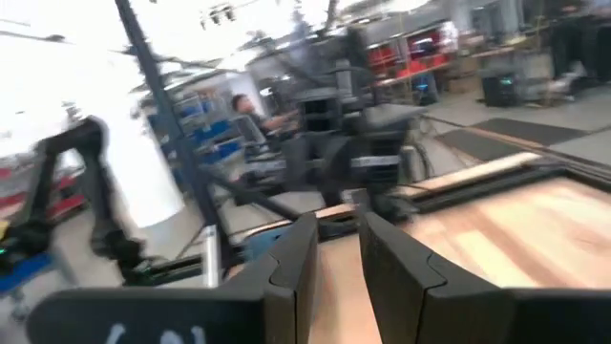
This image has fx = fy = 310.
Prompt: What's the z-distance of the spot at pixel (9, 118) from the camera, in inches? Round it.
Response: 148

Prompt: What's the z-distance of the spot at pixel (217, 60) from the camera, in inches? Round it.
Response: 174

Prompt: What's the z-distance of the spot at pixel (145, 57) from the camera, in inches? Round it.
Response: 23

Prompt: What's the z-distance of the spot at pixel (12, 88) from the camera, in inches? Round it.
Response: 146

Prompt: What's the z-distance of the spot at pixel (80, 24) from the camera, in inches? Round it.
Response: 145

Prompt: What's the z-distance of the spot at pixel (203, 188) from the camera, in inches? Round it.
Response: 26

